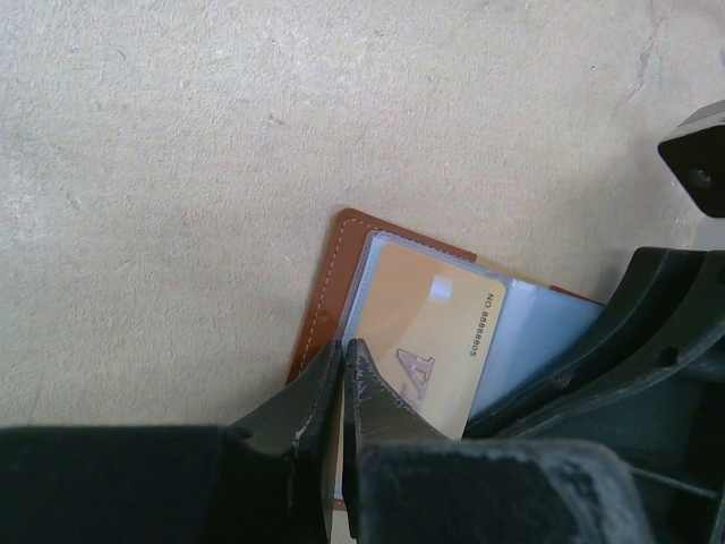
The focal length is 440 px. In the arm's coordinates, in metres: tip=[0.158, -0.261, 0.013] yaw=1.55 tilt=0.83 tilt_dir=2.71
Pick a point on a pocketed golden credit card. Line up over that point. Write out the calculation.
Pocketed golden credit card: pixel (426, 311)
Going straight down, the gripper lands at: (333, 343)
Offset right in the picture ≈ 0.032 m
Offset up in the picture ≈ 0.012 m
Picture right, in the arm's axes = (cos(yaw), sin(yaw)) = (cos(1.55), sin(1.55)) = (0.021, 1.000)
Picture up, in the arm's axes = (-sin(yaw), cos(yaw)) = (-1.000, 0.021)
Move = offset right × picture right + offset up × picture up = 0.032 × (0.021, 1.000) + 0.012 × (-1.000, 0.021) = (-0.011, 0.032) m
New position = tip + move = (0.158, -0.261) + (-0.011, 0.032) = (0.147, -0.229) m
Distance to move = √((-0.011)² + 0.032²) = 0.034 m
Lined up to begin with (within 0.02 m)? 0.034 ≥ 0.02, so no
